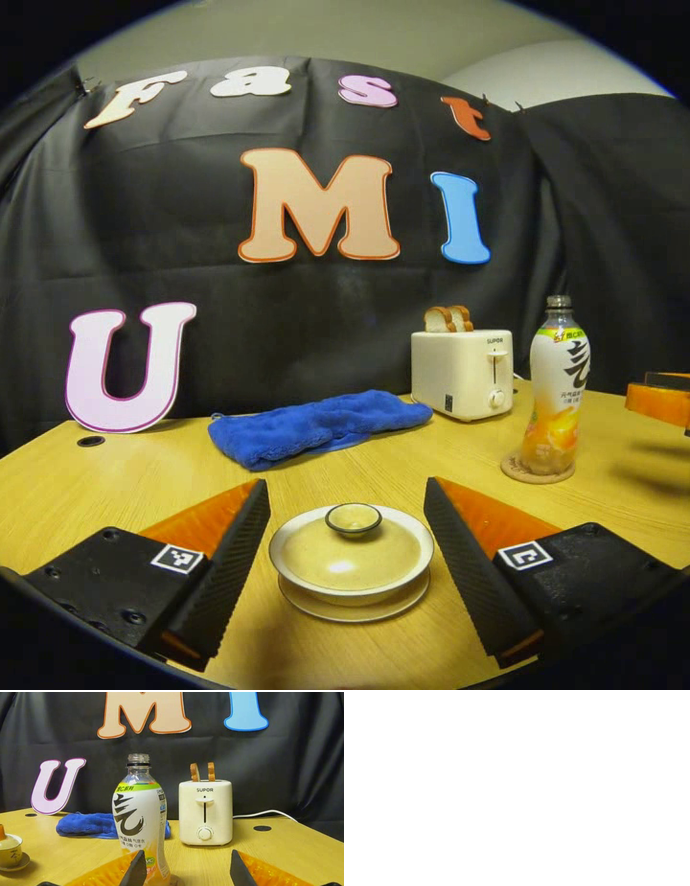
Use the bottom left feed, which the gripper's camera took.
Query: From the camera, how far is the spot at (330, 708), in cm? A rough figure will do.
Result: 45
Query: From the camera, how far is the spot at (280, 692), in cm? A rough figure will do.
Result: 53
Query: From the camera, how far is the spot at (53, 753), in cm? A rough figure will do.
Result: 77
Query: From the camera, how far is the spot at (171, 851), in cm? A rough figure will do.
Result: 40
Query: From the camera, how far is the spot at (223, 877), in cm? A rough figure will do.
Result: 27
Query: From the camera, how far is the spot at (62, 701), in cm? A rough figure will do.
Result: 74
